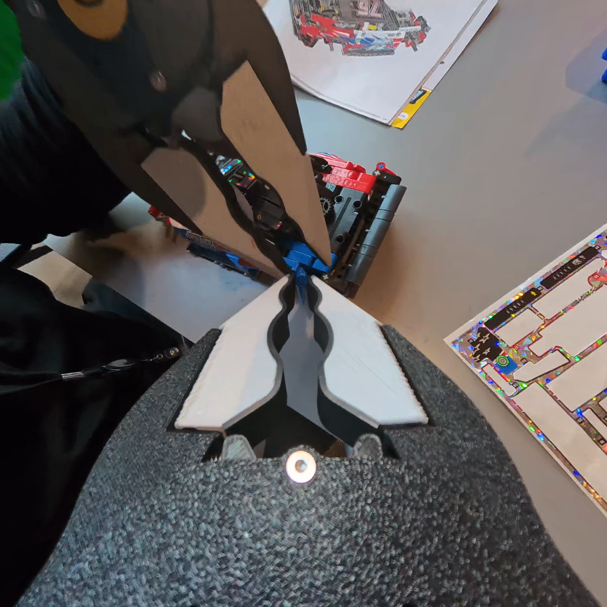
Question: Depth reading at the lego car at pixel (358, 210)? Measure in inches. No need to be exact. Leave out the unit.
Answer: 7

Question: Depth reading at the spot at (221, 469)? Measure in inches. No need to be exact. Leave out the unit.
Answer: 2

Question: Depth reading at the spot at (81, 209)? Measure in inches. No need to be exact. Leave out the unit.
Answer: 11

